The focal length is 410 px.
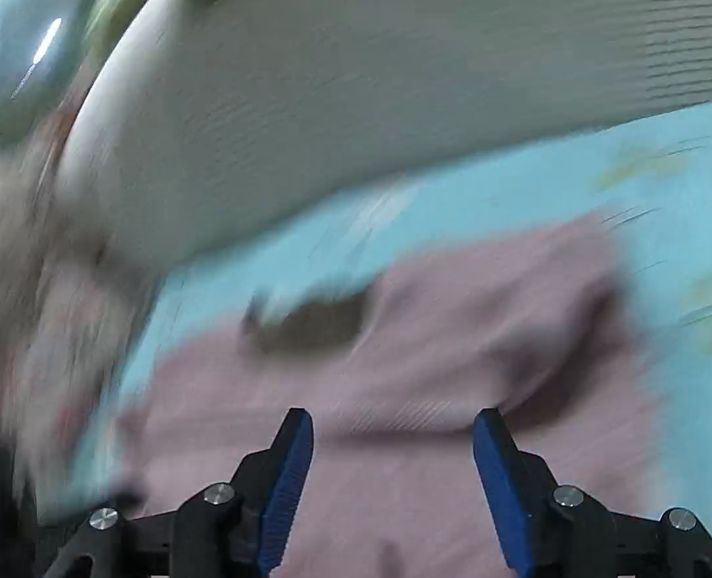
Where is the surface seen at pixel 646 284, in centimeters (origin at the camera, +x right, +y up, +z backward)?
(15.2, 0.5, -17.2)

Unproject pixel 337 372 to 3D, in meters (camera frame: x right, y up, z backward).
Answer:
(-0.013, -0.058, -0.274)

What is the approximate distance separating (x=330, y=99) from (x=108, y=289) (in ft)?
1.904

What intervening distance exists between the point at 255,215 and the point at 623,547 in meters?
0.464

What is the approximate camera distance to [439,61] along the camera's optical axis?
0.301m

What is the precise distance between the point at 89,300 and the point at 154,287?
0.145 m

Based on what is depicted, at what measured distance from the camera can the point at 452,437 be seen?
0.637 ft

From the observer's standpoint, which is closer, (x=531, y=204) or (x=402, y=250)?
(x=531, y=204)

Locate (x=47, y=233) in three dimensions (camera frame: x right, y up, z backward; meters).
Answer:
(-0.621, 0.123, -0.627)

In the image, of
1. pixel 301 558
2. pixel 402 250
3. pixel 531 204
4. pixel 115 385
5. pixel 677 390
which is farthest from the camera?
pixel 115 385

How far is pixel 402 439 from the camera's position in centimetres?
21.2

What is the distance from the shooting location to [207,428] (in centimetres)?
31.7

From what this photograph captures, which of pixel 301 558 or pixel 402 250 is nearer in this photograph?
pixel 301 558

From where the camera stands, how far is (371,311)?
0.949ft

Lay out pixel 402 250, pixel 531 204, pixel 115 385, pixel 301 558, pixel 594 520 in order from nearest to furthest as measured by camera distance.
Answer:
pixel 594 520
pixel 301 558
pixel 531 204
pixel 402 250
pixel 115 385

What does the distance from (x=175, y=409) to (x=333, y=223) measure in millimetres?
245

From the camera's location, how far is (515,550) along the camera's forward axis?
0.065m

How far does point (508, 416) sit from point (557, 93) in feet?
0.891

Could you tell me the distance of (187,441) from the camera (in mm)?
322

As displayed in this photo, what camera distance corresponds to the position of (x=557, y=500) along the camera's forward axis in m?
0.068

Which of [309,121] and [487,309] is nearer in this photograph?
[487,309]

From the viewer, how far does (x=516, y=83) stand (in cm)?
29.1

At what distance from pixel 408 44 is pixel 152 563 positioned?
0.368m
